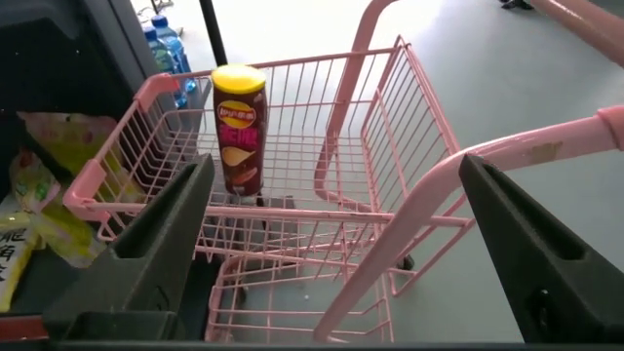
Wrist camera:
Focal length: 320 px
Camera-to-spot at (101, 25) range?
Approx. 0.421 m.

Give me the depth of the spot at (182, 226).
Approx. 0.094 m.

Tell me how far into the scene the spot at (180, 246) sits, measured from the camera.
Approx. 0.092 m.

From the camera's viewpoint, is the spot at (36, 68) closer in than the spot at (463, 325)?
Yep.

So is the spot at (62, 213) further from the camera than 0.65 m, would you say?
Nope.

